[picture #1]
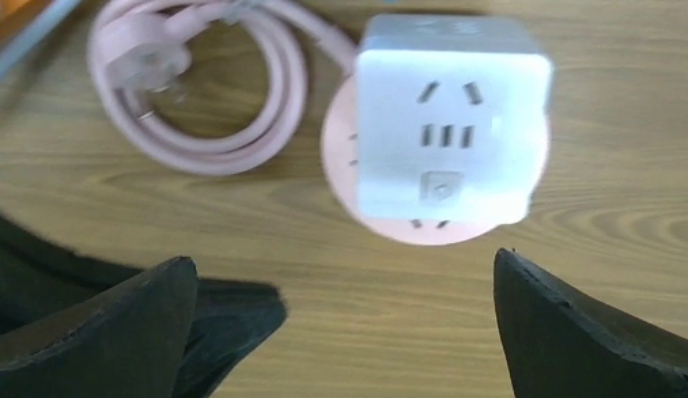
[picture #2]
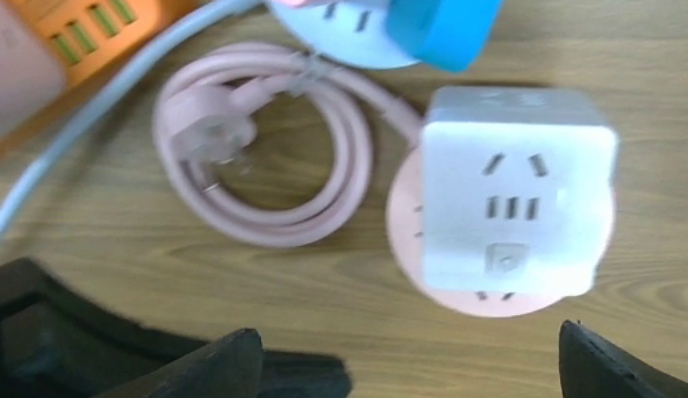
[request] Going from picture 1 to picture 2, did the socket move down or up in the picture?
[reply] down
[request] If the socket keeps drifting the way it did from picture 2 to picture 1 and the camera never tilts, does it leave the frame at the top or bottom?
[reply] top
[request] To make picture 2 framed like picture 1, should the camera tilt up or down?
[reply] down
